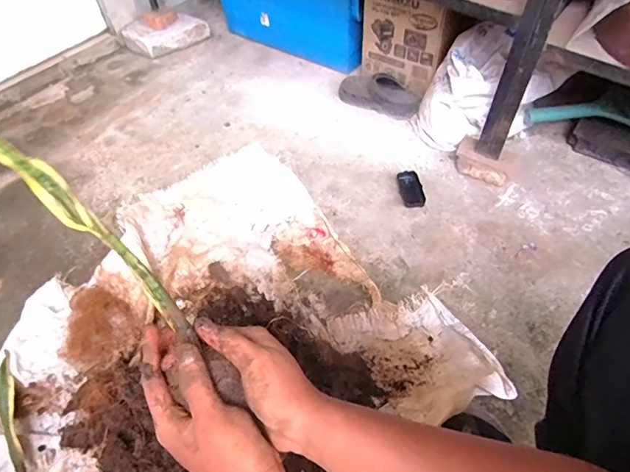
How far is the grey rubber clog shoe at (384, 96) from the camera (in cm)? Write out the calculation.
Edge pixels: (341, 81), (419, 104)
Real size parallel to the image plane ≈ 23.4 cm
Apparent size = √((419 - 341)² + (104 - 81)²) = 81 px
Focal length ≈ 440 px
Distance = focal length · real size / apparent size = 440 · 23.4 / 81 = 127.1 cm
